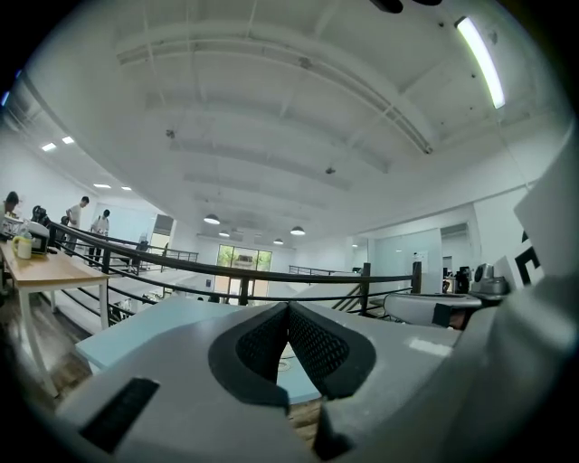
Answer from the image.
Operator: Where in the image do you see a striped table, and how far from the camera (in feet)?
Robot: This image doesn't seem to have a striped table in it.
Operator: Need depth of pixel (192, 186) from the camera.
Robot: 14.2 ft.
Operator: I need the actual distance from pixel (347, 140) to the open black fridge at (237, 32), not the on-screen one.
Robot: I'd need a view that shows the open black fridge, and this one doesn't.
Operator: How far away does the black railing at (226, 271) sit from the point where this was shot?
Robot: 3.5 ft.
